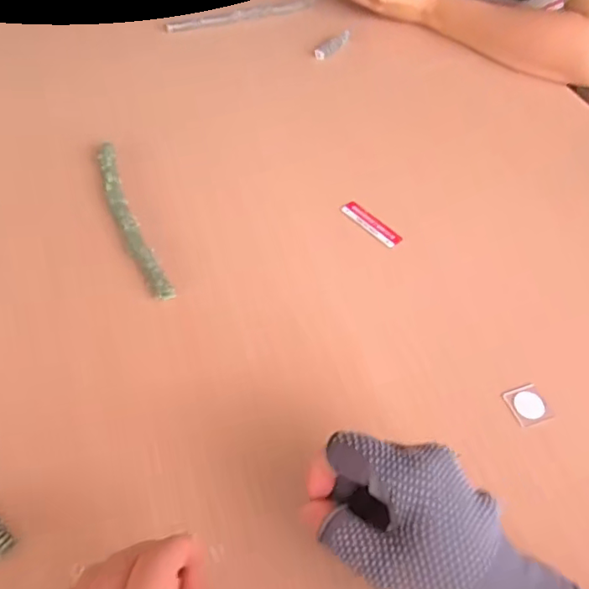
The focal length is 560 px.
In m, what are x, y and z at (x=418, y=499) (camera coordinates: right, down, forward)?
(0.061, 0.102, 0.276)

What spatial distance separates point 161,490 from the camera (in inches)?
15.09

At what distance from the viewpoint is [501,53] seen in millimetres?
743

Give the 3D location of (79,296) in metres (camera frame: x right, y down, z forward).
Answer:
(-0.187, 0.002, 0.483)

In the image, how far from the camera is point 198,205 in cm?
56.0

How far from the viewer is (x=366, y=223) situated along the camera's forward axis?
0.550 m

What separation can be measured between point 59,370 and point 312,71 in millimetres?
489

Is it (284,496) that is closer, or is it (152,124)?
(284,496)

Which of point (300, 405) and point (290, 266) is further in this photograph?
point (290, 266)

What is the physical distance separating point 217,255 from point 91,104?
28.4 cm

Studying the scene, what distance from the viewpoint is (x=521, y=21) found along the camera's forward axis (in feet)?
2.340

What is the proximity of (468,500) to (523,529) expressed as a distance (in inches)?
4.60

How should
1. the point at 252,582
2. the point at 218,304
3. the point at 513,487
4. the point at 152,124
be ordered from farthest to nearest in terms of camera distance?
the point at 152,124, the point at 218,304, the point at 513,487, the point at 252,582

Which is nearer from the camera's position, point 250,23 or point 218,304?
point 218,304

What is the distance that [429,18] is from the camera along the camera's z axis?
30.07 inches

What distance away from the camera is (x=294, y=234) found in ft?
1.773

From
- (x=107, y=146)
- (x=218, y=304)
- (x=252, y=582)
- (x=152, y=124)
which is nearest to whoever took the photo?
(x=252, y=582)

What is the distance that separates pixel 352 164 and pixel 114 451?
38.4cm

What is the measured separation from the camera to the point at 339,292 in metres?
0.497

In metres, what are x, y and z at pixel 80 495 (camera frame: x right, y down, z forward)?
(-0.145, 0.136, 0.378)

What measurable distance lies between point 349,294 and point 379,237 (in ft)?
0.249

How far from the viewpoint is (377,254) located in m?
0.527

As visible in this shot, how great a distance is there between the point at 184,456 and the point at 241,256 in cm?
19.7
